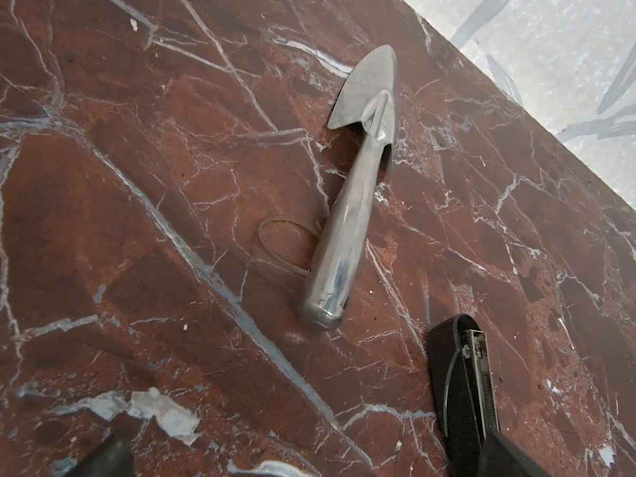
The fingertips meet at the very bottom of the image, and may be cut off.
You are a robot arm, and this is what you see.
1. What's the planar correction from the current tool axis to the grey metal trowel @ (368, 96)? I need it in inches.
Move the gripper 2.0 in right and 2.6 in up.
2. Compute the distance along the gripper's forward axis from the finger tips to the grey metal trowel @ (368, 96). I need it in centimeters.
Estimated 23.3 cm.
